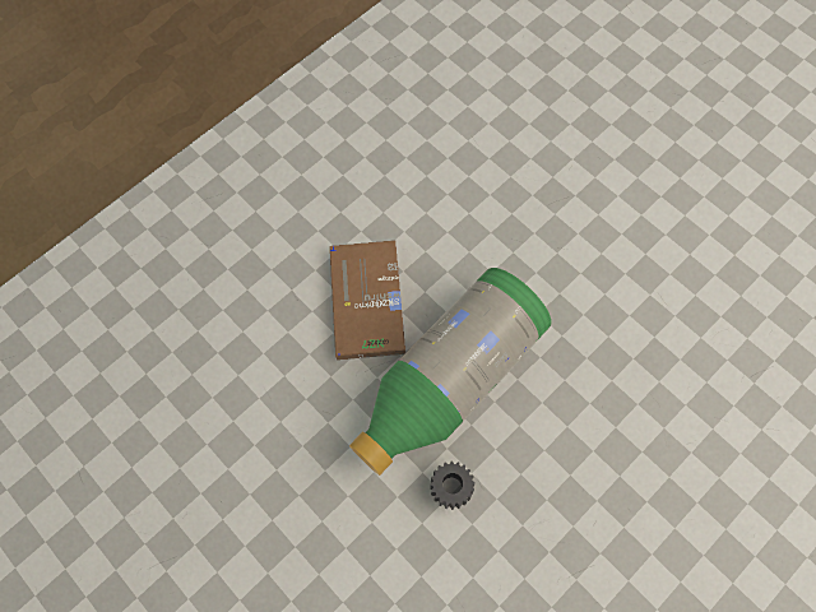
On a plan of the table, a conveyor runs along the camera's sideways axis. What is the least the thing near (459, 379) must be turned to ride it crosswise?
46°

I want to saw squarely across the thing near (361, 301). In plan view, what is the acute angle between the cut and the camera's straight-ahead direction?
85°

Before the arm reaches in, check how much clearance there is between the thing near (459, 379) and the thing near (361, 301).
13mm

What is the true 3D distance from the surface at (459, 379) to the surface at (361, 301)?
117mm

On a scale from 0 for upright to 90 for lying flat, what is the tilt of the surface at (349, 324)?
90°

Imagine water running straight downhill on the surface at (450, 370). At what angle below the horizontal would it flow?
10°

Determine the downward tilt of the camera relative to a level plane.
68°

